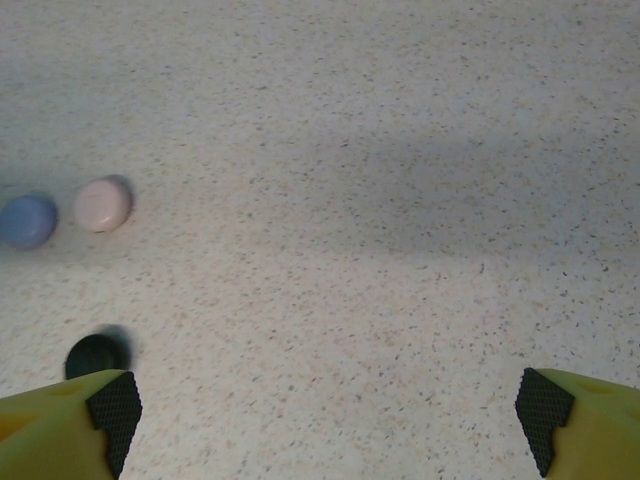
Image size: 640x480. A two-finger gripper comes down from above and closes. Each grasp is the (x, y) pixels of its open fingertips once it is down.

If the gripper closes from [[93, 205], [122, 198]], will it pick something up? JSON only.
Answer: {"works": false, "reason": "too_narrow"}

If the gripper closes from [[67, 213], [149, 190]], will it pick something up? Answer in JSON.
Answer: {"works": true}

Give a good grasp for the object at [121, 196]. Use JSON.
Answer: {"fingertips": [[86, 242], [129, 176]]}

